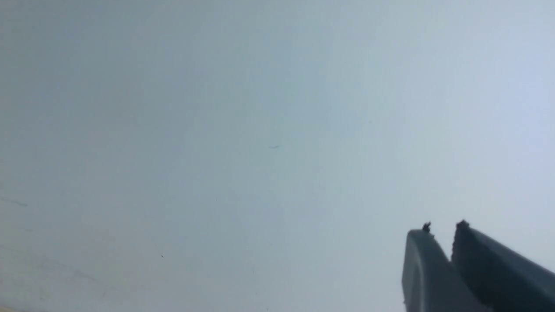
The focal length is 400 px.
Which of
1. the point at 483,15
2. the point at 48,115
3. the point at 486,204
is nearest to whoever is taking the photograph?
the point at 483,15

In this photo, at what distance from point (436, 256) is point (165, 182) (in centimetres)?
52.6

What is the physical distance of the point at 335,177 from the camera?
548 millimetres

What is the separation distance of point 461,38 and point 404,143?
0.144m

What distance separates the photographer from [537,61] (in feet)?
1.577

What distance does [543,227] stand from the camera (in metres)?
0.529

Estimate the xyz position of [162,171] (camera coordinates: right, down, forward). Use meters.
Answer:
(-0.166, 0.023, 0.577)

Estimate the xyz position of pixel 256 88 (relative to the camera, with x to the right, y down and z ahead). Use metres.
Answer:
(-0.028, -0.091, 0.532)

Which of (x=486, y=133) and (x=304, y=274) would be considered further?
(x=304, y=274)

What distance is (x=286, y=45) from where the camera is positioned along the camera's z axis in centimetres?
51.5

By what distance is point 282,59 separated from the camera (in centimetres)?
51.9

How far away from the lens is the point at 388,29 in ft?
1.626

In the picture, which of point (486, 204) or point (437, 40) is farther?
point (486, 204)

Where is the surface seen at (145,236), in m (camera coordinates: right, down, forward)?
(-0.200, 0.121, 0.605)

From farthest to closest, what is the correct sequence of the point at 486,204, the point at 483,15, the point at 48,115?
the point at 48,115
the point at 486,204
the point at 483,15

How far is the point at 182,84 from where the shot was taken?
1.779 feet

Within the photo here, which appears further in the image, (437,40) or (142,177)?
(142,177)

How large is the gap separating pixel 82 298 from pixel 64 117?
293 mm

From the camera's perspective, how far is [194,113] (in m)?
0.551

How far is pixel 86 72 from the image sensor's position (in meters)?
0.554

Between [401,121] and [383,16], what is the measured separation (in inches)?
5.26

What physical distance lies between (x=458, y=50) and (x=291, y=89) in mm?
211

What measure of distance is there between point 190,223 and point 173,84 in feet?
0.669
